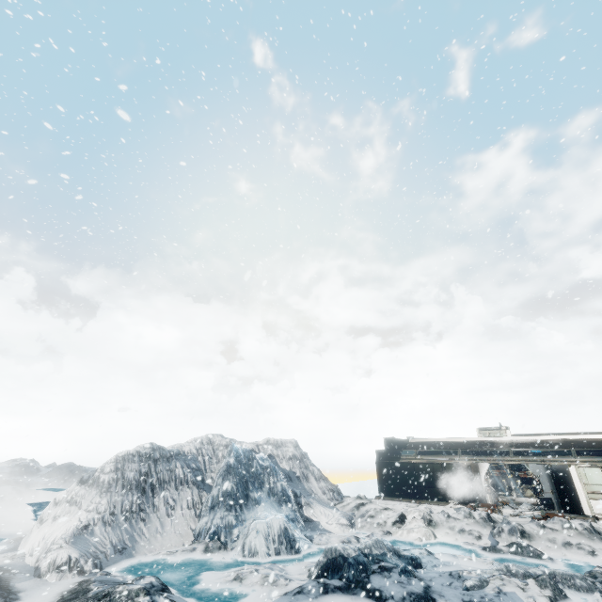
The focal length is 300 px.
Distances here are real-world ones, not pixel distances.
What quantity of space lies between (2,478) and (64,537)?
40.9 metres

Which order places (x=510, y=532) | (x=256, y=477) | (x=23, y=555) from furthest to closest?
(x=256, y=477), (x=510, y=532), (x=23, y=555)

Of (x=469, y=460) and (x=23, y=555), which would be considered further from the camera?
(x=469, y=460)

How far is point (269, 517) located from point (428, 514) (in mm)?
10291

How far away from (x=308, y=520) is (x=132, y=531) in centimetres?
1065

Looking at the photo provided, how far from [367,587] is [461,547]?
9.07m

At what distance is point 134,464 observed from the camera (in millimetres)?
19375

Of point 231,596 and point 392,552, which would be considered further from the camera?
point 392,552

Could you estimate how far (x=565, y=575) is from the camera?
11648 mm

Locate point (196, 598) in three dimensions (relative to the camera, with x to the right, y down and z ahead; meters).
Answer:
(-3.88, 11.02, 11.14)

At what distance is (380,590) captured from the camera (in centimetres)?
1066

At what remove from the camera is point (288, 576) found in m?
12.4

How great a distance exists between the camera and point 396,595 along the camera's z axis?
10375 millimetres

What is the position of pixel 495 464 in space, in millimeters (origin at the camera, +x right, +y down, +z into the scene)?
(18049, 15164, 27969)

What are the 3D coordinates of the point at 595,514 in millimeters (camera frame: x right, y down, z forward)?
(17665, 12763, 18031)

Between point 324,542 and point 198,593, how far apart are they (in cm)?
784

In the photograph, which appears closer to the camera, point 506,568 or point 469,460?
point 506,568

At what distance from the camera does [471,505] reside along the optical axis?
21.6 m

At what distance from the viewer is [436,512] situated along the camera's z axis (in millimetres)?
21312

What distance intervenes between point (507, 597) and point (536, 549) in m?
6.83

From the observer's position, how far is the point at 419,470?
2511 centimetres

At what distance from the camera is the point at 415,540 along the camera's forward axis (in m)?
17.4

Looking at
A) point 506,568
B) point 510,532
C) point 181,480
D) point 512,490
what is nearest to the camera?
point 506,568
